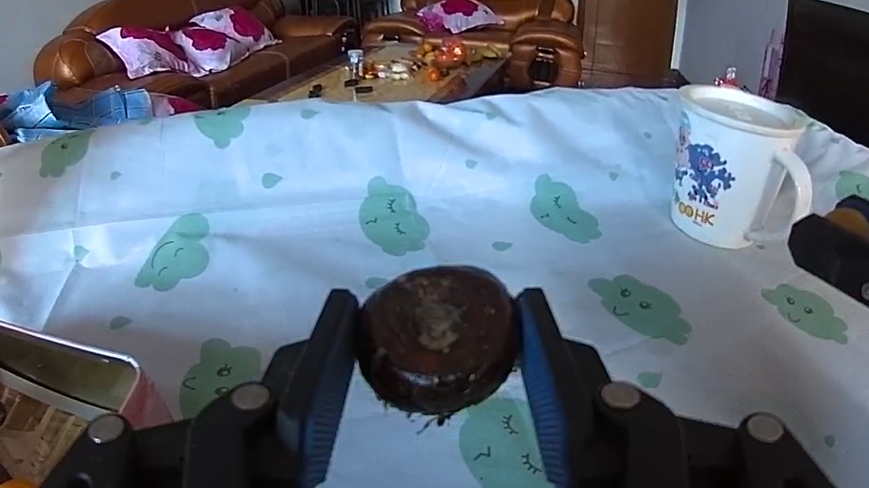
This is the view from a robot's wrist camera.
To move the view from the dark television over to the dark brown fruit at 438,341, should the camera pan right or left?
Left.

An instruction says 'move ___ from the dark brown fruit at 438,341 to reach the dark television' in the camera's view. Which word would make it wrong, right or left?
Left.

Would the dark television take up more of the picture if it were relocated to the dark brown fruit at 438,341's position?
Yes.

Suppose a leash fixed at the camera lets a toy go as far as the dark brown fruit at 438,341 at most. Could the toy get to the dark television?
No.

